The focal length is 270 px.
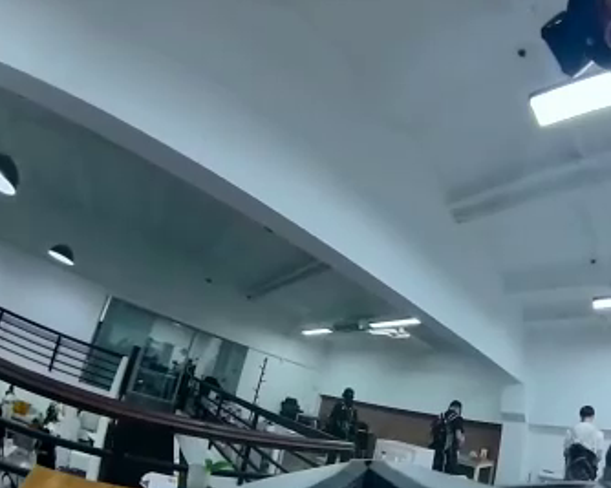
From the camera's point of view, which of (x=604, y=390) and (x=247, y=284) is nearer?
(x=604, y=390)

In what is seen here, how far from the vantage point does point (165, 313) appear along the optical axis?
5.54 metres

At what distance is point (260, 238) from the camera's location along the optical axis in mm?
4854

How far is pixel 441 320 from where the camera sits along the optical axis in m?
2.28

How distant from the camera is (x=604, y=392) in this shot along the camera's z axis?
2.10 meters

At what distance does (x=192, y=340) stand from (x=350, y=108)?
18.327ft

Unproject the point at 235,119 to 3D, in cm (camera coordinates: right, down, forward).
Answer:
(-42.7, -74.7, 171.4)

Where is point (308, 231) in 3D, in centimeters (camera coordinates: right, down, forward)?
(1.5, -7.9, 174.5)

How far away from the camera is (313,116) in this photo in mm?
2097

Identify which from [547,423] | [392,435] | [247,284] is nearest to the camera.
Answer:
[547,423]

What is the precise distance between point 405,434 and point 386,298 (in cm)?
407.6

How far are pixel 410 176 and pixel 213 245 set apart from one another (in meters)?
4.03

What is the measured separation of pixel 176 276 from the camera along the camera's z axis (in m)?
5.85

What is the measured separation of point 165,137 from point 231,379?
19.353ft

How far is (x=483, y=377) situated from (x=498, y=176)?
3.59 m

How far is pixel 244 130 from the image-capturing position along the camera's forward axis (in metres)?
1.73

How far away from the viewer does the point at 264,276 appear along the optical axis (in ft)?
19.79

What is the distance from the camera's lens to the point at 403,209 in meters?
2.41

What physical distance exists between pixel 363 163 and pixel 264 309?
497.8 cm

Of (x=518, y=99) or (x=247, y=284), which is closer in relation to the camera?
(x=518, y=99)

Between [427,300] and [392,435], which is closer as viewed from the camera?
[427,300]

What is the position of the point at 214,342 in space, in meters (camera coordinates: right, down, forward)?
(-2.133, 2.137, 6.087)

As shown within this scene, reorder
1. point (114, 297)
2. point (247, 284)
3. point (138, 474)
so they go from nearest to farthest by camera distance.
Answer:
point (138, 474)
point (114, 297)
point (247, 284)
